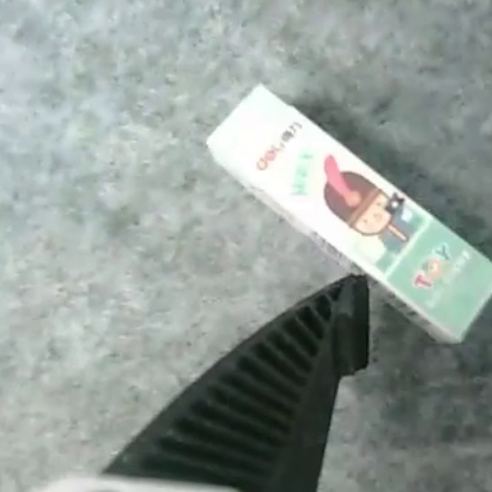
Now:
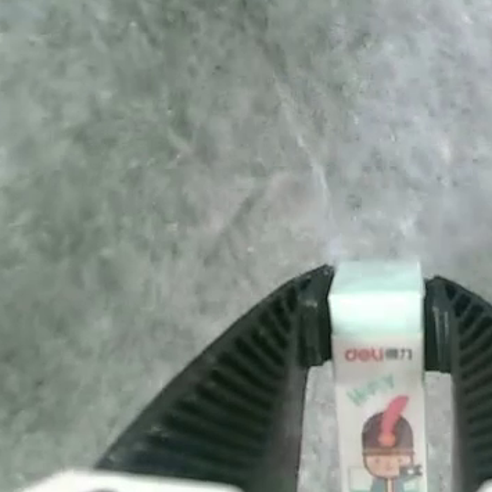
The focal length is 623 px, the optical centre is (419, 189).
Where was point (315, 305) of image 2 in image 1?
on the gripper
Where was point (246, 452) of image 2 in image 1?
on the gripper
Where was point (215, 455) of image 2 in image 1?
on the gripper
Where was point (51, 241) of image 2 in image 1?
out of view
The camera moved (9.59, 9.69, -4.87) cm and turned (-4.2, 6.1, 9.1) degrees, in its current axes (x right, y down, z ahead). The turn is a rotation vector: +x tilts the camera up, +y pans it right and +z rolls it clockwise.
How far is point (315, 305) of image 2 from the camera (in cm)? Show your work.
Same point in image 1: it moves with the camera, so can't triangulate
Estimated depth: about 11.6 cm
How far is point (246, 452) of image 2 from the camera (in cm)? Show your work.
Same point in image 1: it moves with the camera, so can't triangulate
Estimated depth: about 8.4 cm
